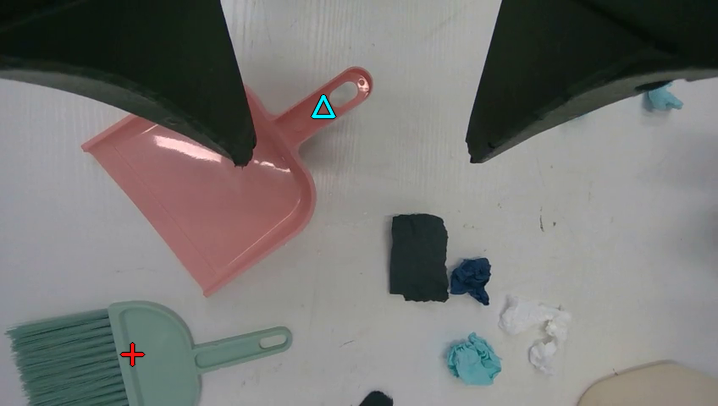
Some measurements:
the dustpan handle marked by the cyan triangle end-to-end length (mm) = 78
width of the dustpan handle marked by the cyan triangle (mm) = 26
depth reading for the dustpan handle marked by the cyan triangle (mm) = 277
